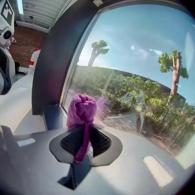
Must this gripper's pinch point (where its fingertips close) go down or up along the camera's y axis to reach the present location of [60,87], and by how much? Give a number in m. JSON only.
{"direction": "up", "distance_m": 0.093}

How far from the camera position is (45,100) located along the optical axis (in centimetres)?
17.7

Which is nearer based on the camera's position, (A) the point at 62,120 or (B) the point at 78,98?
(B) the point at 78,98

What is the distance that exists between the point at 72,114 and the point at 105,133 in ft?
0.21

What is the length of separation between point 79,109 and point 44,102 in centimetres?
19.7

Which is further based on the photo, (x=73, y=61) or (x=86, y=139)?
(x=73, y=61)

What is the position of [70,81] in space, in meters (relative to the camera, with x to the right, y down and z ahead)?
(-0.113, -0.071, 0.222)

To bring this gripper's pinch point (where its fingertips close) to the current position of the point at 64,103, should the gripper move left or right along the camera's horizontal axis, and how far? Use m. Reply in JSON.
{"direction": "left", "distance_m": 0.123}

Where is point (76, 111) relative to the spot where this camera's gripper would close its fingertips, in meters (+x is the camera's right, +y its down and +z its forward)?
(-0.014, -0.025, -0.008)

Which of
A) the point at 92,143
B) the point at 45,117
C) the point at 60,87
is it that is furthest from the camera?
the point at 60,87

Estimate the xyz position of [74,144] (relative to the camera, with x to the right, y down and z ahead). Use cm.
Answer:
(-3.4, 7.6, 7.3)

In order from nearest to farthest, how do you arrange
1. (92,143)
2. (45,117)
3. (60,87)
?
(92,143) < (45,117) < (60,87)

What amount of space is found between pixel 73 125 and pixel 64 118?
4.78 inches

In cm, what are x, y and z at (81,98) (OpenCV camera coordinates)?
(-3.1, 0.1, 10.5)

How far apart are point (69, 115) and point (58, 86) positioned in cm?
16.8

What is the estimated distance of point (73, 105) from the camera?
0.10 m

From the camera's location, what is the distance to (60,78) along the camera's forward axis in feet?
0.63

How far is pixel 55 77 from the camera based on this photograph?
0.580ft

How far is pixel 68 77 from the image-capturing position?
0.21 m

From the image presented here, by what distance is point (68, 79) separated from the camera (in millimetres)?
216

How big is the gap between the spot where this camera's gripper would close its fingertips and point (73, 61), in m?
0.23

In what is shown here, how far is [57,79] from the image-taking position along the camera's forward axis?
186mm

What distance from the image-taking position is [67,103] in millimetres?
230

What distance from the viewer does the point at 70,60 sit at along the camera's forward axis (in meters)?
0.19

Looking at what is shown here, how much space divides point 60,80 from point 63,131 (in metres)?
0.20

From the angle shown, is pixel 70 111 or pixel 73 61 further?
pixel 73 61

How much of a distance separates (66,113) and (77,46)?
10.96 inches
